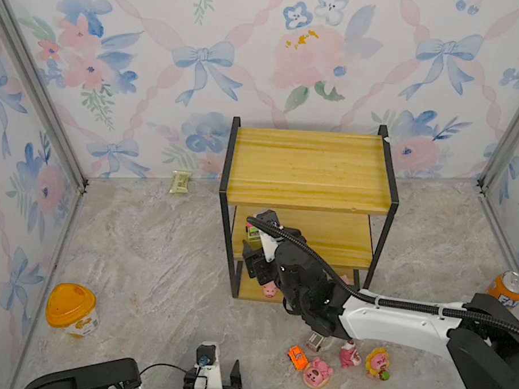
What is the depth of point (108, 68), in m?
0.99
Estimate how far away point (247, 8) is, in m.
0.90
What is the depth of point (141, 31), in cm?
92.8
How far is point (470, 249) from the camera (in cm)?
107.8
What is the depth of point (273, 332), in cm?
94.1
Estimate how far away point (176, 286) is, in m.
1.01
